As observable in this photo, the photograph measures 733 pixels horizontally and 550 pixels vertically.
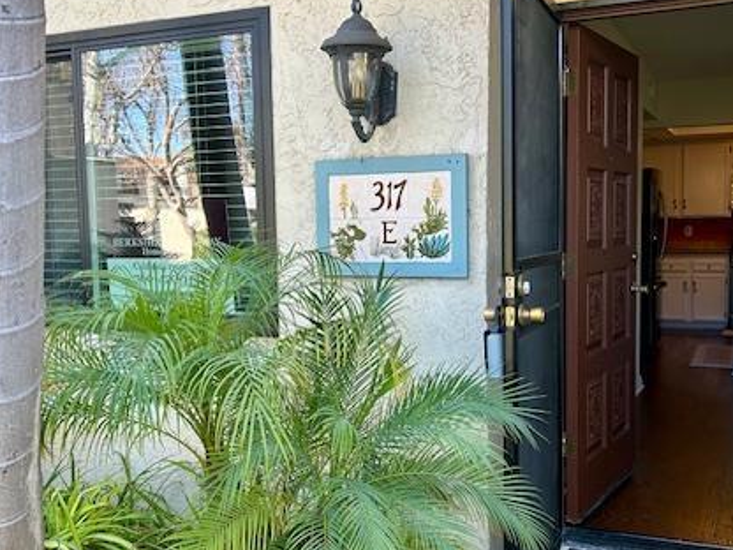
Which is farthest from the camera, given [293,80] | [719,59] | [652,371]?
[652,371]

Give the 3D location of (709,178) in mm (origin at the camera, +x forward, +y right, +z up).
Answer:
(9930, 4398, 1230)

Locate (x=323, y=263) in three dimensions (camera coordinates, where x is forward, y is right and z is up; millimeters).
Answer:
(2624, -145, 38)

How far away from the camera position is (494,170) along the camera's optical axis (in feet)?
9.03

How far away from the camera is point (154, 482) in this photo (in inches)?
127

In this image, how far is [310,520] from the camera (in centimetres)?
212

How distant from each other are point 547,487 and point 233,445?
4.87 feet

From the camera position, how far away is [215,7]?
316 centimetres

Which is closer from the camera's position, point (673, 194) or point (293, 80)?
point (293, 80)

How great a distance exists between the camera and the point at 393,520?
6.60ft

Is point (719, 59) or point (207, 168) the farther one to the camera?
point (719, 59)

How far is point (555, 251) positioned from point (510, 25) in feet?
3.44

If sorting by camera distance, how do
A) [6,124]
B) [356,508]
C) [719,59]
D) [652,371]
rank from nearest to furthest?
[6,124], [356,508], [719,59], [652,371]

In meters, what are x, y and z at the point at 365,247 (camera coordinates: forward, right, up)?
(2.93, 0.00, 0.10)

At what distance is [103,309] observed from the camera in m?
2.36

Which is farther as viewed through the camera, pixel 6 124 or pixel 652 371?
pixel 652 371

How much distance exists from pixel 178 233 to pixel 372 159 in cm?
103

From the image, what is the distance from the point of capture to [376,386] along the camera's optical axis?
2.36 metres

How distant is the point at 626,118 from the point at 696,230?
22.1ft

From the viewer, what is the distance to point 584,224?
3.42m

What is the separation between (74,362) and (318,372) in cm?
69

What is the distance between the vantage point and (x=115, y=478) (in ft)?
11.1

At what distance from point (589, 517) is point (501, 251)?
1.64m
